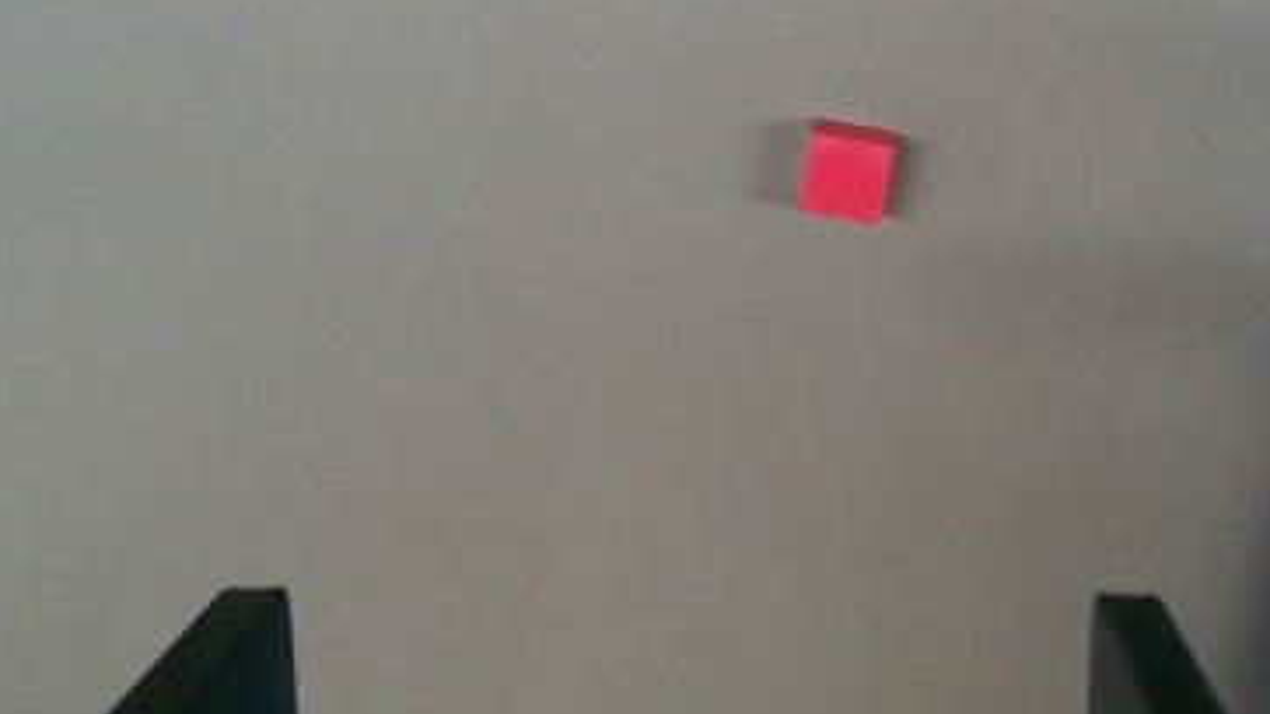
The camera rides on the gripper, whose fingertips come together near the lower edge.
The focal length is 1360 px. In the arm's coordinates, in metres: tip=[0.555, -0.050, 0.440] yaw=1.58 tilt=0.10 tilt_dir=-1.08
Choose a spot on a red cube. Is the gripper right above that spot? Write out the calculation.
Red cube: pixel (851, 155)
Spot straight below the gripper: (844, 182)
Offset right in the picture ≈ 0.003 m
Offset up in the picture ≈ 0.012 m
Picture right, in the arm's axes = (cos(yaw), sin(yaw)) = (cos(1.58), sin(1.58)) = (-0.009, 1.000)
Picture up, in the arm's axes = (-sin(yaw), cos(yaw)) = (-1.000, -0.009)
Move = offset right · picture right + offset up · picture up = 0.003 · (-0.009, 1.000) + 0.012 · (-1.000, -0.009) = (-0.012, 0.003) m
Goal = tip + move = (0.555, -0.050) + (-0.012, 0.003) = (0.543, -0.047) m
Distance to move = √((-0.012)² + 0.003²) = 0.012 m
Lined up (within 0.02 m)? 0.012 < 0.02, so yes
